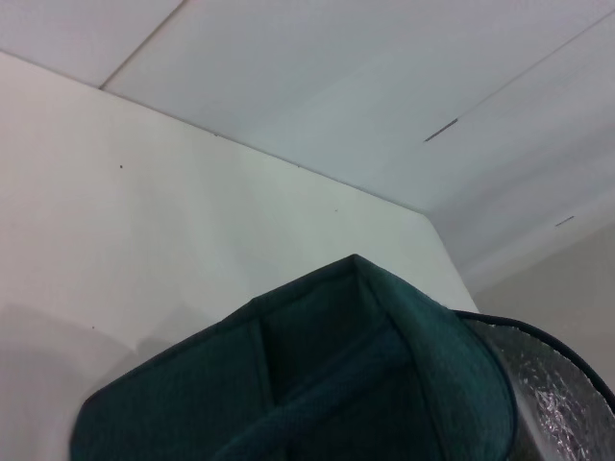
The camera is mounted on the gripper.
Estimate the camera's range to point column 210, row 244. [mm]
433 mm from the camera.
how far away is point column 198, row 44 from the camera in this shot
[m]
0.420 m from the camera.
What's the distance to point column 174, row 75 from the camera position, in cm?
Roughly 43.8 cm from the viewpoint.
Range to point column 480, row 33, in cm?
The camera is 53.6 cm from point column 480, row 33.
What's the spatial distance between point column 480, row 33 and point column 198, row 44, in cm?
Around 26.7 cm, point to point.
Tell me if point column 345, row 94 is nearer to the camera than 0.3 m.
No
